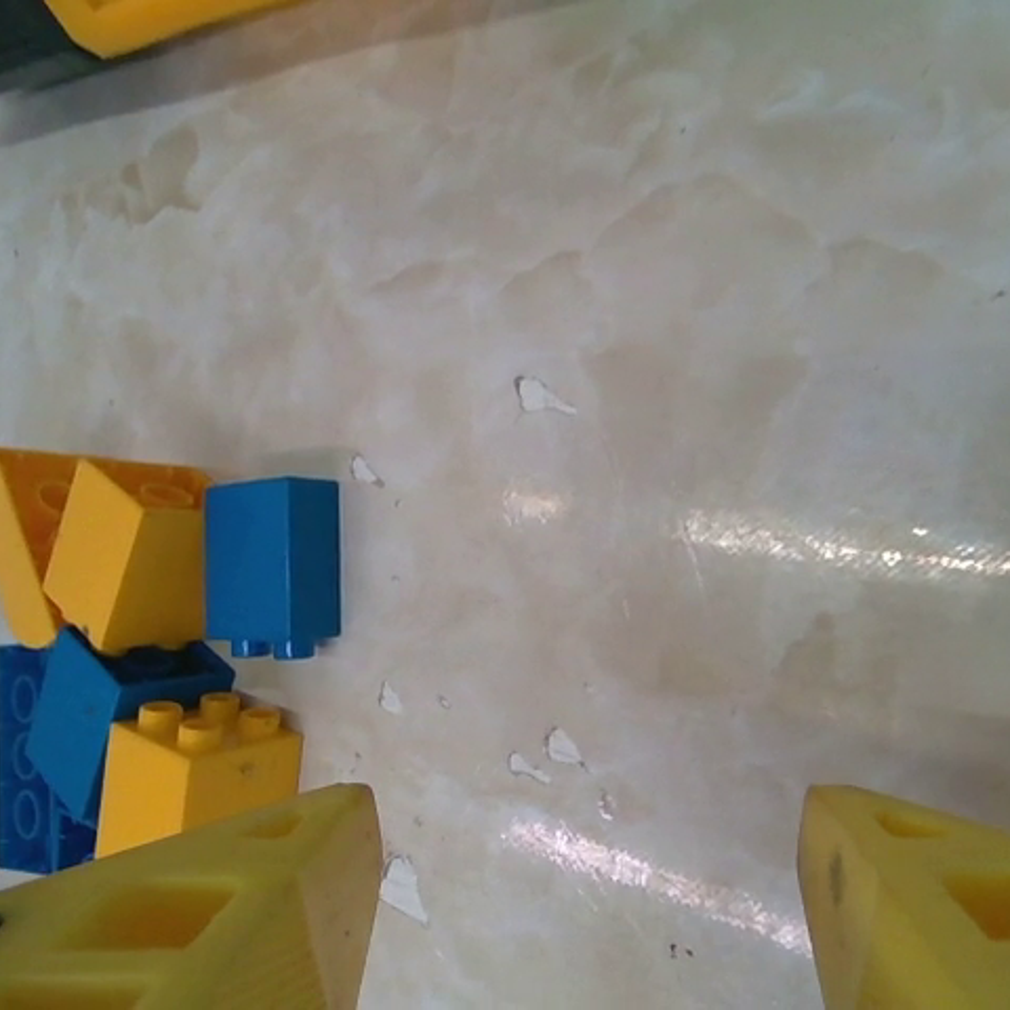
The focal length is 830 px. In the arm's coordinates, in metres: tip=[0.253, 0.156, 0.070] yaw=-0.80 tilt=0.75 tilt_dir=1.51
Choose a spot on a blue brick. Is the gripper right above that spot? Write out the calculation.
Blue brick: at (274, 564)
Where the gripper would land: (774, 738)
Offset right in the image ~ -0.113 m
Offset up in the image ~ 0.032 m
Image right, in the arm's axes = (cos(yaw), sin(yaw)) = (cos(-0.80), sin(-0.80)) = (0.697, -0.717)
Image up, in the arm's axes = (-sin(yaw), cos(yaw)) = (0.717, 0.697)
Move = offset right * image right + offset up * image up = -0.113 * (0.697, -0.717) + 0.032 * (0.717, 0.697) = (-0.056, 0.103) m
Goal = tip + move = (0.253, 0.156) + (-0.056, 0.103) = (0.197, 0.259) m
Length of the move = sqrt((-0.056)**2 + 0.103**2) = 0.117 m
Lined up (within 0.02 m)? 0.117 >= 0.02, so no
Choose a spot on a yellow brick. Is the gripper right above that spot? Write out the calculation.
Yellow brick: at (196, 769)
Where the gripper would land: (774, 738)
Offset right in the image ~ -0.121 m
Offset up in the image ~ -0.014 m
Image right, in the arm's axes = (cos(yaw), sin(yaw)) = (cos(-0.80), sin(-0.80)) = (0.697, -0.717)
Image up, in the arm's axes = (-sin(yaw), cos(yaw)) = (0.717, 0.697)
Move = offset right * image right + offset up * image up = -0.121 * (0.697, -0.717) + (-0.014) * (0.717, 0.697) = (-0.094, 0.077) m
Goal = tip + move = (0.253, 0.156) + (-0.094, 0.077) = (0.159, 0.233) m
Length of the move = sqrt((-0.094)**2 + 0.077**2) = 0.122 m
Lined up (within 0.02 m)? 0.122 >= 0.02, so no
